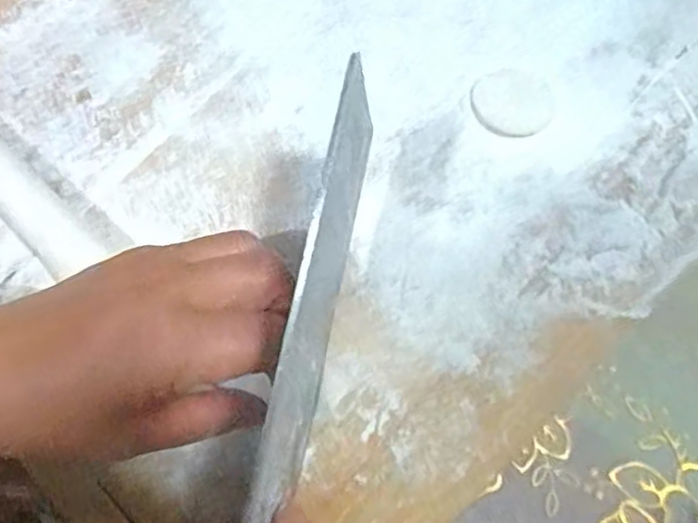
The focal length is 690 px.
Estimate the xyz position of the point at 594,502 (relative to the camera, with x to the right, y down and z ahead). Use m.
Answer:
(0.104, 0.103, 0.308)

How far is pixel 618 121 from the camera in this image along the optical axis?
0.316 meters

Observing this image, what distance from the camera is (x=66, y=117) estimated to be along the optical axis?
1.020 feet

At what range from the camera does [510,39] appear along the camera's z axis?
1.065 ft

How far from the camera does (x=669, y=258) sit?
0.998 ft

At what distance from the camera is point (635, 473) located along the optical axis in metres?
0.310

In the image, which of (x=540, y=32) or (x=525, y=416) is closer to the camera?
(x=525, y=416)

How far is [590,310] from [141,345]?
18.6 centimetres

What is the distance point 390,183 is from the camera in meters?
0.309

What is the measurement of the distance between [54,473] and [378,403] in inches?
5.24

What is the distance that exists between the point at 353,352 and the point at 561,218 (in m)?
0.107

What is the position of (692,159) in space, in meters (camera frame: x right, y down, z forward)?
(0.149, -0.045, 0.314)

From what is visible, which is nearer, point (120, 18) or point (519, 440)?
point (519, 440)

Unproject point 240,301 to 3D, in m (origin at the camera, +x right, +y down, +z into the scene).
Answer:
(-0.037, 0.014, 0.234)

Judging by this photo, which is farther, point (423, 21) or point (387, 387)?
point (423, 21)

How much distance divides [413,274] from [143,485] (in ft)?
0.464

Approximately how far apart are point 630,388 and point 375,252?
5.03 inches

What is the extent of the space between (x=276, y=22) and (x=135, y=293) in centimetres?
16.1

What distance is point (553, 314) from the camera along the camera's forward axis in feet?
0.979

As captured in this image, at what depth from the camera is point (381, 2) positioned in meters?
0.327

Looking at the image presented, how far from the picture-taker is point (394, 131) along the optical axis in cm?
31.3
